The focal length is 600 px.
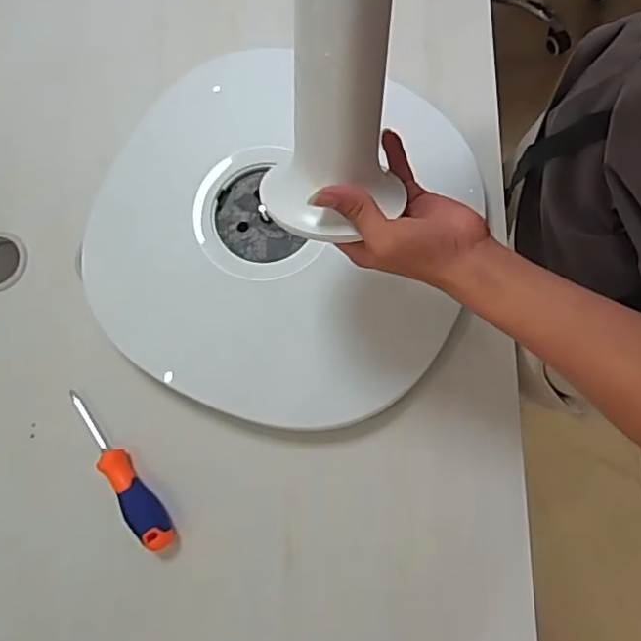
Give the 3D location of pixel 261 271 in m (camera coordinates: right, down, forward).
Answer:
(-0.058, -0.050, 0.603)

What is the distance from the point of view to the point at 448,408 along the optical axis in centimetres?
69.3

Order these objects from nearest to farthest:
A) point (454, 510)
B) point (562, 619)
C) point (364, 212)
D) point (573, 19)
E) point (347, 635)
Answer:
1. point (364, 212)
2. point (347, 635)
3. point (454, 510)
4. point (562, 619)
5. point (573, 19)

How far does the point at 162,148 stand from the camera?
0.640 metres

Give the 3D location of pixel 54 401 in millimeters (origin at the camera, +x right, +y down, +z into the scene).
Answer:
(-317, 96, 746)

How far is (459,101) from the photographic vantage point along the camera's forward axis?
0.740 meters

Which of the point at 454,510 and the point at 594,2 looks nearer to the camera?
the point at 454,510

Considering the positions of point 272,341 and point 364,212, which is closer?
point 364,212

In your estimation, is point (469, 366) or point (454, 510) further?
point (469, 366)

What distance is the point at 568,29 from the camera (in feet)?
4.660

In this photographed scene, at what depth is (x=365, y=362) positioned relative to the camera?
59.0 centimetres

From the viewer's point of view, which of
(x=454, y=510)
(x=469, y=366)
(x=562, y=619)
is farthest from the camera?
(x=562, y=619)

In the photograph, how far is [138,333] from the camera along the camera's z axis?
1.930 feet

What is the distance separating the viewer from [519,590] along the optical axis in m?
0.574

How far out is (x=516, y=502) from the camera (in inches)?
25.07

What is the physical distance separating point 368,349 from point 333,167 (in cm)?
23.9

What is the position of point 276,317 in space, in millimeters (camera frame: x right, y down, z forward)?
(-43, -4, 595)

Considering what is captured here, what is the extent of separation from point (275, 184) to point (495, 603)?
0.446 metres

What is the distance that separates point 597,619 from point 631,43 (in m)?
1.126

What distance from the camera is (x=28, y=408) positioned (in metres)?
0.740

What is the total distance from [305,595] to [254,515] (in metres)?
0.094

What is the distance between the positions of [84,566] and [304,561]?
23.1 centimetres

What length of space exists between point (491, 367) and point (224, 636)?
41.8cm
